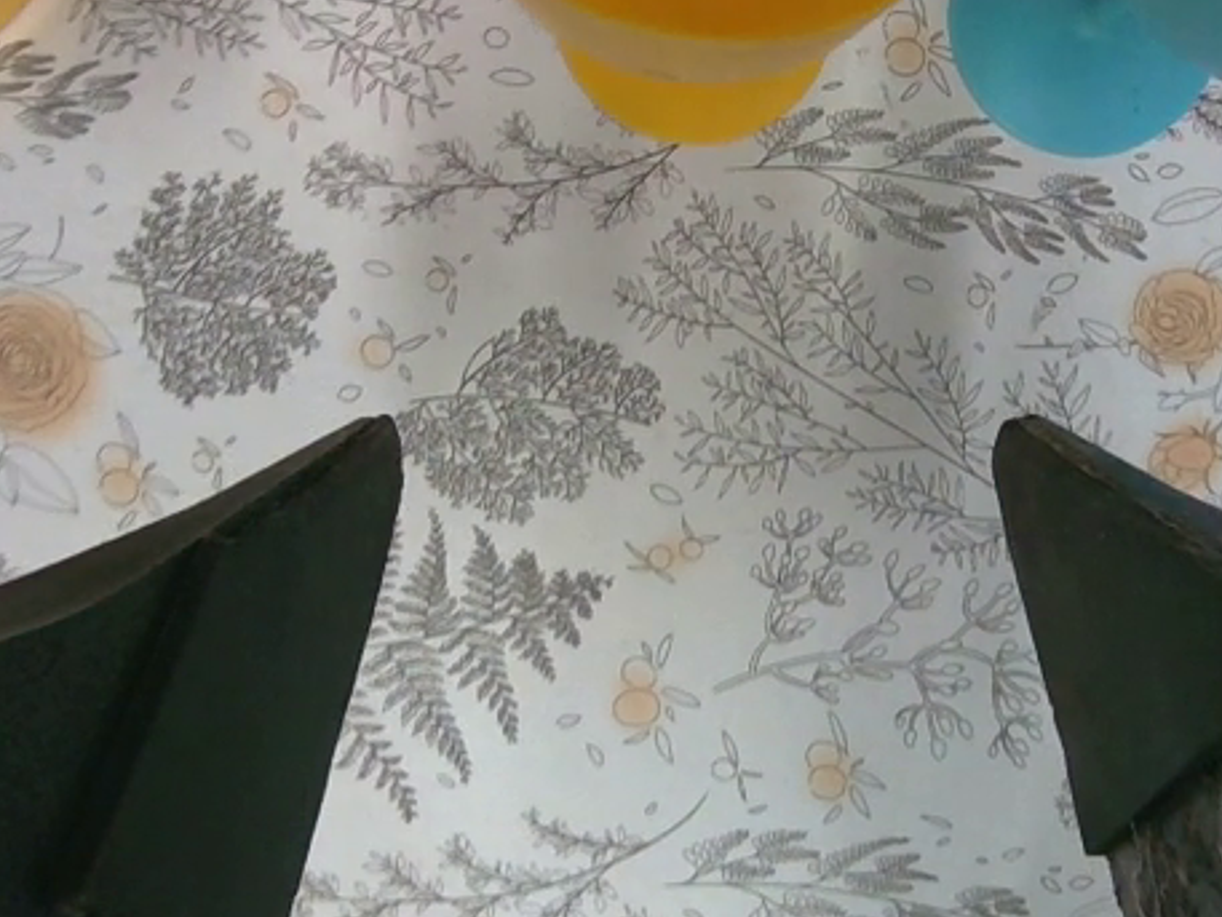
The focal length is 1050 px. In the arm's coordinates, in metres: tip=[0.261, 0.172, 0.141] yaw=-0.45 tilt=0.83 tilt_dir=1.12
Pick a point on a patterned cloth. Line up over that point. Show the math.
Patterned cloth: at (271, 188)
Going straight down, the gripper lands at: (708, 357)
Gap right in the image ≈ -0.118 m
Gap up in the image ≈ 0.046 m
Image right, in the arm's axes = (cos(yaw), sin(yaw)) = (cos(-0.45), sin(-0.45)) = (0.900, -0.435)
Image up, in the arm's axes = (-sin(yaw), cos(yaw)) = (0.435, 0.900)
Move = gap right × image right + gap up × image up = -0.118 × (0.900, -0.435) + 0.046 × (0.435, 0.900) = (-0.086, 0.093) m
Target = tip + move = (0.261, 0.172) + (-0.086, 0.093) = (0.175, 0.265) m
Length of the move = √((-0.086)² + 0.093²) = 0.127 m
Lined up before moving (within 0.02 m)? 0.127 ≥ 0.02, so no
